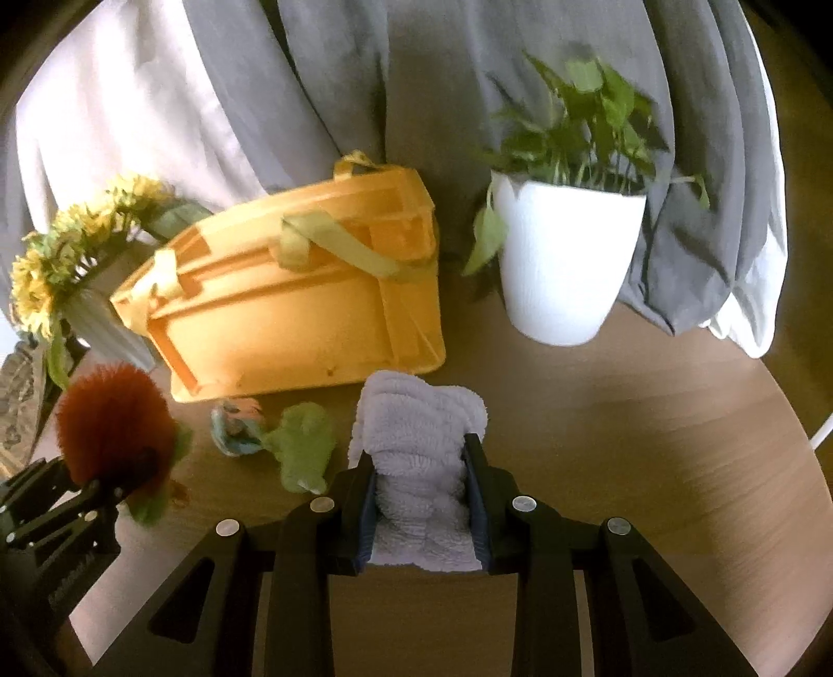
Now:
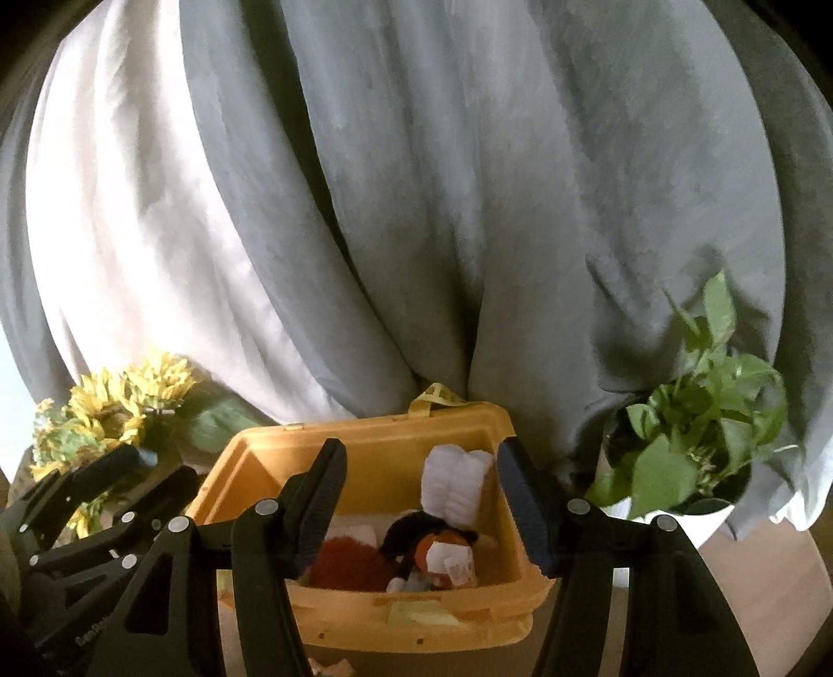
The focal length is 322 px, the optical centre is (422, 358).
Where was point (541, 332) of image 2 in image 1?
[435, 93]
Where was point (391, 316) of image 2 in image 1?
[323, 103]
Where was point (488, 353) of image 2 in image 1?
[396, 118]
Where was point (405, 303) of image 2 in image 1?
[334, 92]
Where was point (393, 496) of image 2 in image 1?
hidden
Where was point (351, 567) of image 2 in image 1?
hidden
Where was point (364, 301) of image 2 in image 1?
[303, 92]
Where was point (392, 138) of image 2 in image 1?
out of view
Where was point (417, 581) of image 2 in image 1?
hidden
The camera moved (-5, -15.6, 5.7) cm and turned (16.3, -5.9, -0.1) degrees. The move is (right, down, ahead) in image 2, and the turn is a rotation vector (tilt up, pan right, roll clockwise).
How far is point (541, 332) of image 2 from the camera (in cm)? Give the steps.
Match in image 1: (435, 93)
Lens distortion: too large to triangulate
Depth by eye ≈ 22.7 cm
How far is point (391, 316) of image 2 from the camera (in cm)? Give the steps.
Match in image 1: (323, 103)
Lens distortion: too large to triangulate
Depth by eye ≈ 27.4 cm
